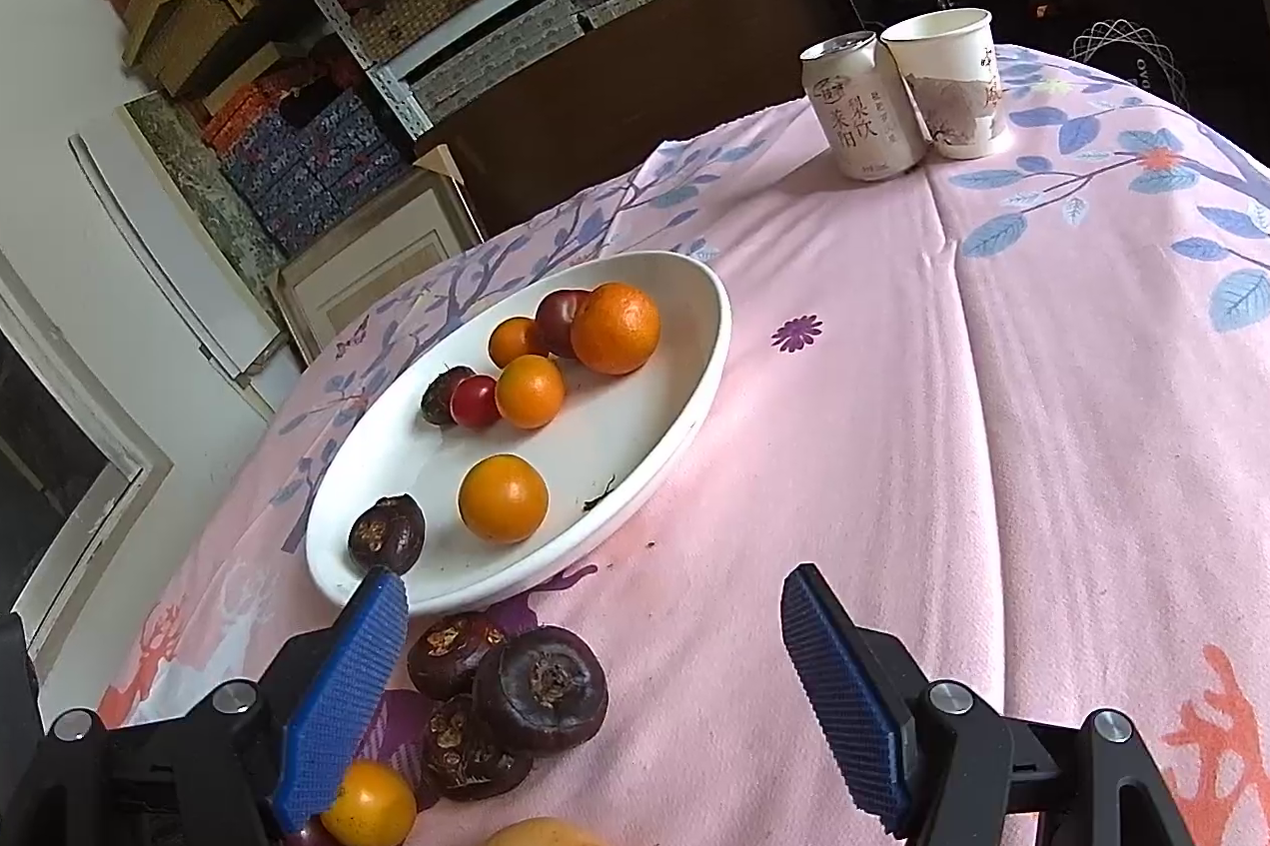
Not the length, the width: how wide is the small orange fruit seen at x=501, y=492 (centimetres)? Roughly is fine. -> Approximately 4 centimetres
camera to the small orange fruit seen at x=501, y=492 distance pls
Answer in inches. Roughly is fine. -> Approximately 10 inches
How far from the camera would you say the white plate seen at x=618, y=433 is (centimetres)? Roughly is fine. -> Approximately 28 centimetres
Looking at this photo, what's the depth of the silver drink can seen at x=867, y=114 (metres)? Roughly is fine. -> Approximately 0.31 metres
